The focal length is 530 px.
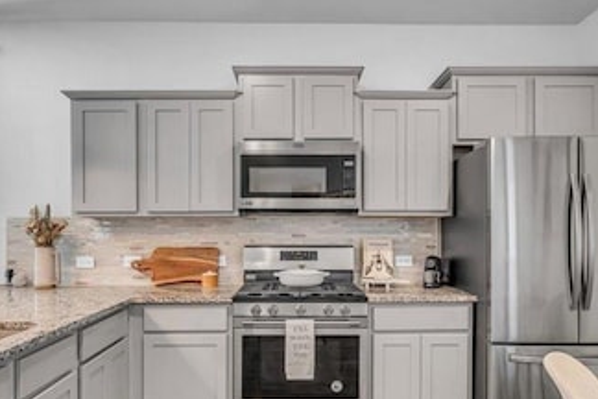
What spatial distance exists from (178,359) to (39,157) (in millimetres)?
1818

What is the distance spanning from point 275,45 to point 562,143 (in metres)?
2.03

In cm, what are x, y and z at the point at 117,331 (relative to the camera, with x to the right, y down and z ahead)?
(-98, 72, 279)

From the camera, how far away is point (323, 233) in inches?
145

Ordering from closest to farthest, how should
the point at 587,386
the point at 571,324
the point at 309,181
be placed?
the point at 587,386 < the point at 571,324 < the point at 309,181

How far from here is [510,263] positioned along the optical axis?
2.81 m

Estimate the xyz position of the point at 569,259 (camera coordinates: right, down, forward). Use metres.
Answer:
(1.44, 0.33, 2.76)

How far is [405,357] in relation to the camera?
303cm

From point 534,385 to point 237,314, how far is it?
5.58ft

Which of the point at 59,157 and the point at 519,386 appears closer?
the point at 519,386

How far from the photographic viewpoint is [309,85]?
3434 mm

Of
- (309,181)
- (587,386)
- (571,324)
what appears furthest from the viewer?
(309,181)

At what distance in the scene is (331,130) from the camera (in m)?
3.42

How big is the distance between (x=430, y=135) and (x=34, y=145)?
2.74 meters

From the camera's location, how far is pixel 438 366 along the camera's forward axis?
3.03 metres

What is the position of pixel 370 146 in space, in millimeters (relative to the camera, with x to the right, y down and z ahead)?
(462, -329, 3439)

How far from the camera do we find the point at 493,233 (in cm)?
285

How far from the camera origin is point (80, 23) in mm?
3842

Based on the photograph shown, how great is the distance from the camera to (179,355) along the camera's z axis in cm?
301

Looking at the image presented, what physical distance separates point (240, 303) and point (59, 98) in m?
2.02

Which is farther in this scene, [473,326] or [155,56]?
[155,56]

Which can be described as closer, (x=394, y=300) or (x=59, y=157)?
(x=394, y=300)

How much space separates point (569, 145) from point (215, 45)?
2.41 meters
